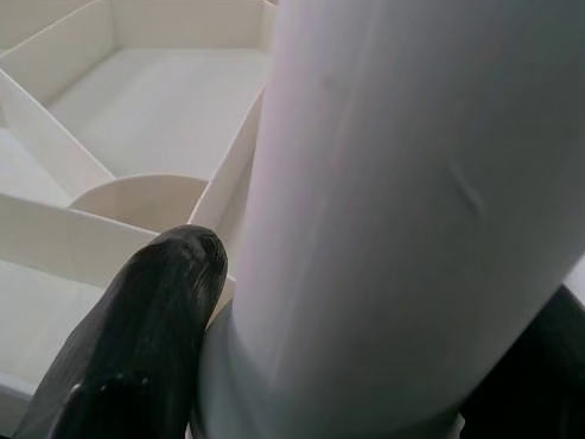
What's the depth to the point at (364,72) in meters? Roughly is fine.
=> 0.05
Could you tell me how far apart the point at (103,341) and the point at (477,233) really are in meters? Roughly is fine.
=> 0.05
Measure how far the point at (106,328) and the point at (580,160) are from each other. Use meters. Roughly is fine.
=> 0.06
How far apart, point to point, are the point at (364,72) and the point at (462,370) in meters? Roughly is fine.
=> 0.04
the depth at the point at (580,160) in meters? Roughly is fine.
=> 0.05
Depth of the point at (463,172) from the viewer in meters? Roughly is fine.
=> 0.05
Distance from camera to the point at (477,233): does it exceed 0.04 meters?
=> Yes.
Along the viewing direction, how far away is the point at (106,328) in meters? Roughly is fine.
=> 0.06
